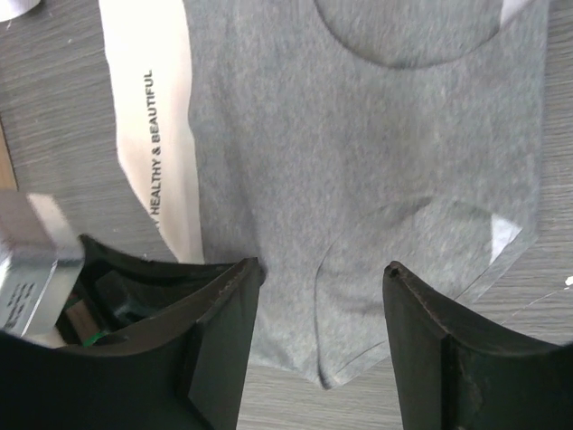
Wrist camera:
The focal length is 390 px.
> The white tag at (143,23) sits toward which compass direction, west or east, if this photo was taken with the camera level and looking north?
West.
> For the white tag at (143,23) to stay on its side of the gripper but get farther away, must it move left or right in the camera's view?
Left.
